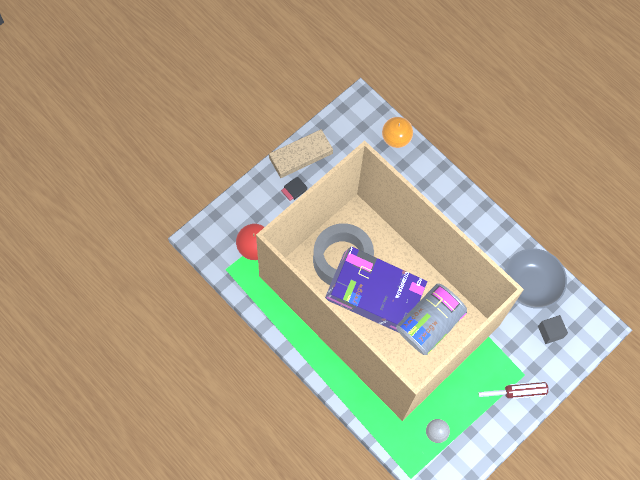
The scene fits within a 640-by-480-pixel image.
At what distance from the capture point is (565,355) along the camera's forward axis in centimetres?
197.9

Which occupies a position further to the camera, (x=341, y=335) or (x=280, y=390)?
(x=280, y=390)

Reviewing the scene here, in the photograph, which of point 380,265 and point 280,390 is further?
point 280,390

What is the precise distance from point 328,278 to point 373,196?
18.0 cm

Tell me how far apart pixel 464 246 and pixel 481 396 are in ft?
0.954

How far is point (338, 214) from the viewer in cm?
206.0

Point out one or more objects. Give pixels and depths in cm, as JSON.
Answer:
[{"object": "ball", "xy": [437, 431], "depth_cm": 187.7}, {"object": "can", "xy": [432, 319], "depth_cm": 183.2}]

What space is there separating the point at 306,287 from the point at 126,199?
111.0cm

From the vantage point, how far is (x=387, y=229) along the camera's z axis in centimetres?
205.2

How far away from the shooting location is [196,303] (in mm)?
2679

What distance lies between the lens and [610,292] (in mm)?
2721

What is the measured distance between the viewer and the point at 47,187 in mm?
2779

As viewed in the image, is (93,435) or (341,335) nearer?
(341,335)

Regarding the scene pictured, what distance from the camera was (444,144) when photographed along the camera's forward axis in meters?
2.856

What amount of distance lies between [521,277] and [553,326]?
120 mm

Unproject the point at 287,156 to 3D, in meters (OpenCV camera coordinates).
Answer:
(-0.064, -0.163, 2.083)

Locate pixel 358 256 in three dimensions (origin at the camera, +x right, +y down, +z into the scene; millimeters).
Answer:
(69, 30, 1907)

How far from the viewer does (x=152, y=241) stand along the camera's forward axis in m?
2.734
